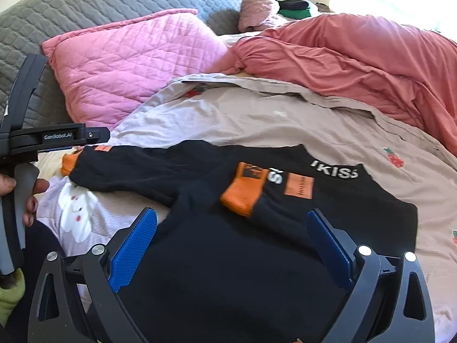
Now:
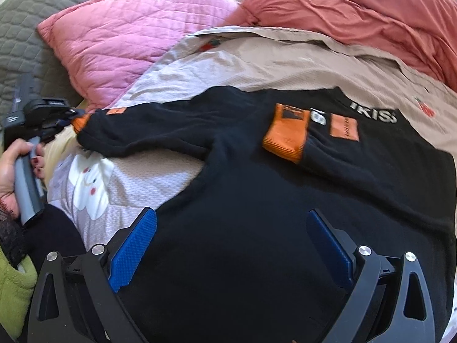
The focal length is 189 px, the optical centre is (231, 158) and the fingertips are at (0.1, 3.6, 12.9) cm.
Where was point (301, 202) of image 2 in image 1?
[250, 253]
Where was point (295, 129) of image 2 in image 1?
[251, 188]
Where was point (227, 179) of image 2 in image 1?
[186, 226]
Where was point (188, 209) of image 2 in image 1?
[153, 247]
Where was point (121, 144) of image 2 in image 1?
[104, 180]
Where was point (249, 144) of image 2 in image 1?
[209, 197]
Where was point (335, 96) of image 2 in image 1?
[297, 154]
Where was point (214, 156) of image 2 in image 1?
[178, 206]
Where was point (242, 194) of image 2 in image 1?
[197, 240]
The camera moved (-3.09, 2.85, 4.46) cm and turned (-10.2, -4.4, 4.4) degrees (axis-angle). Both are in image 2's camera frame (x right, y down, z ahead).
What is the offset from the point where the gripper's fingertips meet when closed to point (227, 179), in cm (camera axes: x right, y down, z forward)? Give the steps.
In image 1: (186, 226)
Lens distortion: too large to triangulate
Depth ≈ 20.3 cm
Right of the camera = (x - centre x) * depth / focal length = (227 - 231) * 20.3 / 189 = -0.4 cm
Down from the camera = (y - centre y) * depth / focal length = (179 - 158) * 20.3 / 189 = 2.3 cm
From the fingertips = (right, down, depth) - fingertips = (-0.4, 2.3, 20.3) - (0.1, 3.6, 12.9) = (-0.5, -1.3, 7.4) cm
Would the fingertips close on that exact spot? no
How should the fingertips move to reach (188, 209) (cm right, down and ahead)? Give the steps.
In image 1: (153, 247)
Lens distortion: too large to triangulate
Depth ≈ 18.0 cm
Right of the camera ≈ -4.2 cm
Down from the camera ≈ 5.1 cm
From the fingertips = (right, down, depth) - fingertips = (-4.2, 5.1, 18.0) - (0.1, 3.6, 12.9) = (-4.3, 1.5, 5.1) cm
Would the fingertips close on that exact spot? no
